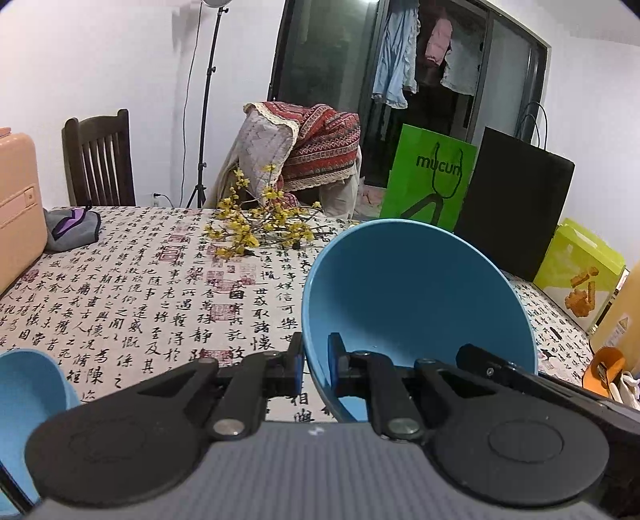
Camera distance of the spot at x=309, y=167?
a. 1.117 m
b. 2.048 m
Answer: a. 1.117 m
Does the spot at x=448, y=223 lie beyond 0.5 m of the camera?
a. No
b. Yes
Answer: b. Yes
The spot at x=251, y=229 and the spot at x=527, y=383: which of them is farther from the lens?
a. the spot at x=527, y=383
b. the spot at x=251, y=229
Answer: b. the spot at x=251, y=229
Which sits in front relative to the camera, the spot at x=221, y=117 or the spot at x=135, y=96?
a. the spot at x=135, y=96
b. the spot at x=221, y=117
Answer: a. the spot at x=135, y=96
